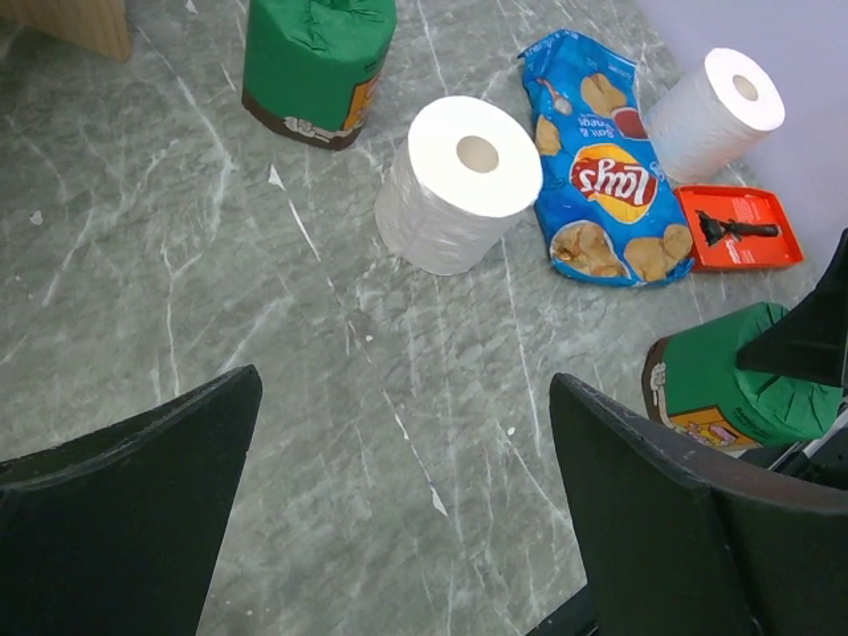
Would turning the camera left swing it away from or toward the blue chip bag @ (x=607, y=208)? away from
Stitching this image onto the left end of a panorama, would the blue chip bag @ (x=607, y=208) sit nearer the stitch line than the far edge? yes
